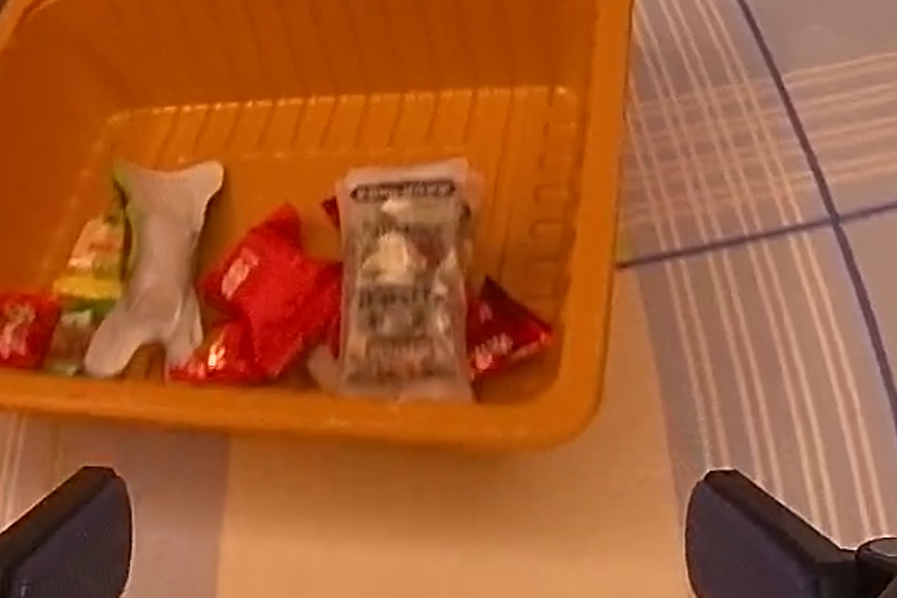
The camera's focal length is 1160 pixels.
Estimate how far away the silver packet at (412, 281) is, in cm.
37.4
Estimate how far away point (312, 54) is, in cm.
47.7
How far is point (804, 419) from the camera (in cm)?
34.2
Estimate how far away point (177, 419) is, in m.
0.327
